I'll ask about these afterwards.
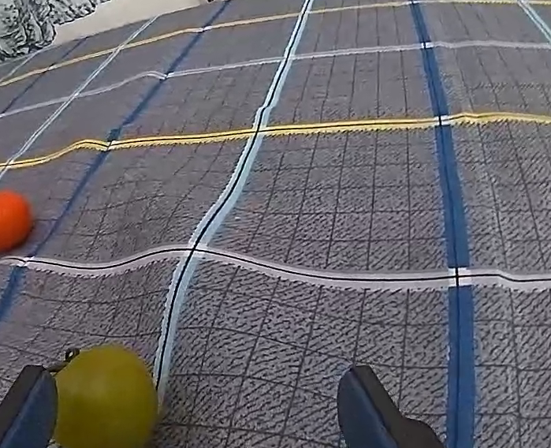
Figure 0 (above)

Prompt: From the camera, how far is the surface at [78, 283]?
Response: 21.3 cm.

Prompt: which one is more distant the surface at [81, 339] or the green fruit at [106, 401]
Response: The surface at [81, 339].

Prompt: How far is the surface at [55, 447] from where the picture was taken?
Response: 14.5 cm.

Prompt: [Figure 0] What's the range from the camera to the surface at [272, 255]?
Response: 19.9 cm.

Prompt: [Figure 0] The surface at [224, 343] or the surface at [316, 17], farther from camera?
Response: The surface at [316, 17].

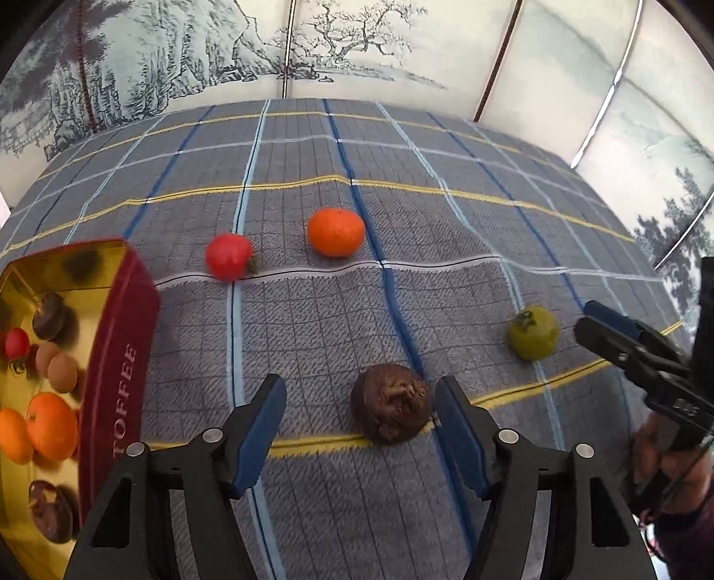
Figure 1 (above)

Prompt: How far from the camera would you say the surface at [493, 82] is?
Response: 52.0 cm.

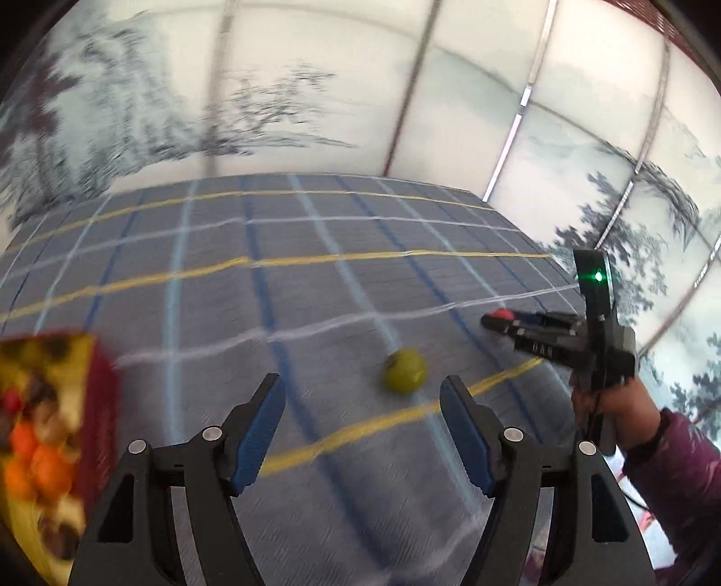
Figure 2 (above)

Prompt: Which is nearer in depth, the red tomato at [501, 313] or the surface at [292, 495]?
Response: The surface at [292, 495].

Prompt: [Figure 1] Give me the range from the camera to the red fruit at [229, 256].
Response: 15.8 cm.

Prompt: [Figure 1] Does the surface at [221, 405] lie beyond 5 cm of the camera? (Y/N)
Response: Y.

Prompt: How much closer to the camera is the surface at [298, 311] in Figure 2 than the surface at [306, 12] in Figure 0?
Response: 16.9 cm.

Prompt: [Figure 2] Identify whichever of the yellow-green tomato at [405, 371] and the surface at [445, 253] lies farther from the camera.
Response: The surface at [445, 253].

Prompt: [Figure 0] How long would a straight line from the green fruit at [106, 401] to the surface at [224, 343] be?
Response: 5.2 cm.

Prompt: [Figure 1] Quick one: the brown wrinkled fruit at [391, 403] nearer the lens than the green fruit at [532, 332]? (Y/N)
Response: Y.

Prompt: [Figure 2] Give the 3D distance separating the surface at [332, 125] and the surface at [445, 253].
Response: 46.1 cm.

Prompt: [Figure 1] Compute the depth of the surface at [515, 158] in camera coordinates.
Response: 43.5 cm.

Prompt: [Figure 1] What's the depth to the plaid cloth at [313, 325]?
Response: 16.4 cm.

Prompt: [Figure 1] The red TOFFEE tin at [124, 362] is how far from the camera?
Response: 10.5 cm.

